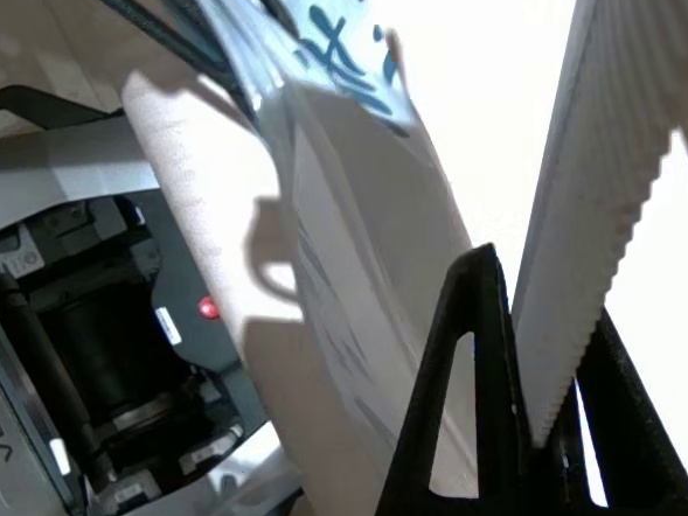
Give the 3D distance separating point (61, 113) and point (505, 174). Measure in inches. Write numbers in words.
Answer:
twenty-seven inches
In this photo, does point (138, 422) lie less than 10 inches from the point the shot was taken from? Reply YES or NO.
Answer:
NO
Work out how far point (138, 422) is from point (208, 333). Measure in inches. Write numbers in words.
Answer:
five inches
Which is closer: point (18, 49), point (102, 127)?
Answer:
point (102, 127)
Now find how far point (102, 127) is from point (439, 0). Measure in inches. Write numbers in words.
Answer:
twenty-four inches
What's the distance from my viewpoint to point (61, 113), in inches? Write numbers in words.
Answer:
thirty-four inches
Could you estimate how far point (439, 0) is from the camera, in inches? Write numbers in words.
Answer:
twelve inches
